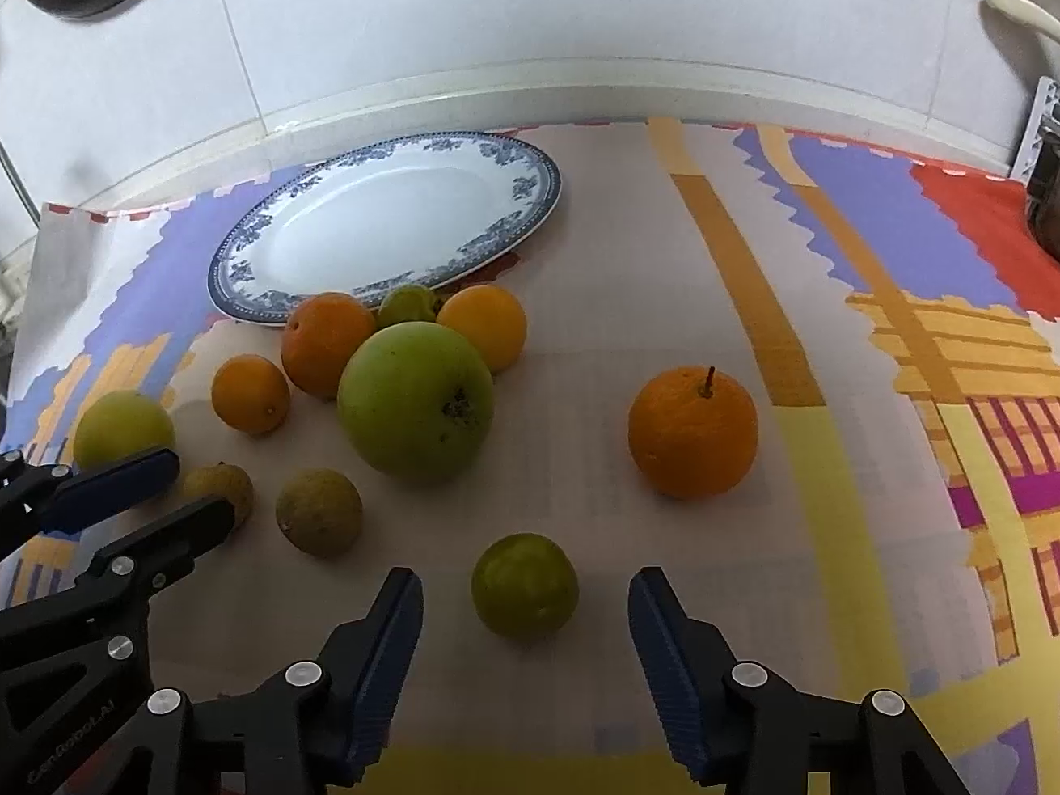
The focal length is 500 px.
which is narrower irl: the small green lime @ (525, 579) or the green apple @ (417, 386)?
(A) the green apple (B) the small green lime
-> B
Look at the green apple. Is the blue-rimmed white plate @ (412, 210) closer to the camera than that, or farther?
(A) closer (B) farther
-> B
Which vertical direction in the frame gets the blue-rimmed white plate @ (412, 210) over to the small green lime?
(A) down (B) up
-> A
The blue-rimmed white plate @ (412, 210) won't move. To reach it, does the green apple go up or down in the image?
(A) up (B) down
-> A
